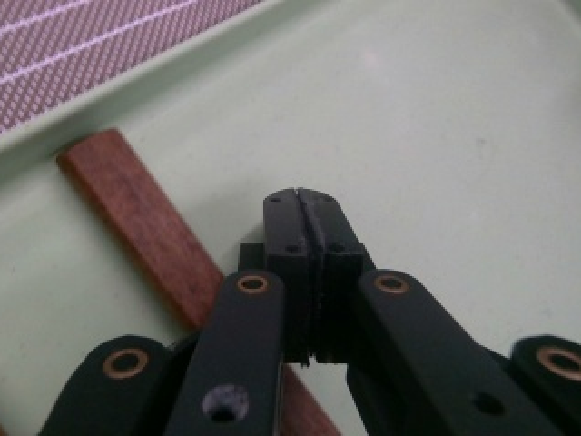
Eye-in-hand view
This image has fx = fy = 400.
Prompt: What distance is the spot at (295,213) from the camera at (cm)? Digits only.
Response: 9.1

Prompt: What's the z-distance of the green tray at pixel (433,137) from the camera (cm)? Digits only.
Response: 16.1

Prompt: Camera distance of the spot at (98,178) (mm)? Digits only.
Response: 86

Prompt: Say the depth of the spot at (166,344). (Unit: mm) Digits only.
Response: 90

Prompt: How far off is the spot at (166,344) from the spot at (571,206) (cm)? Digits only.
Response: 19.1

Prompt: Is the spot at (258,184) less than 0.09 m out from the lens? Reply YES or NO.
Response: NO

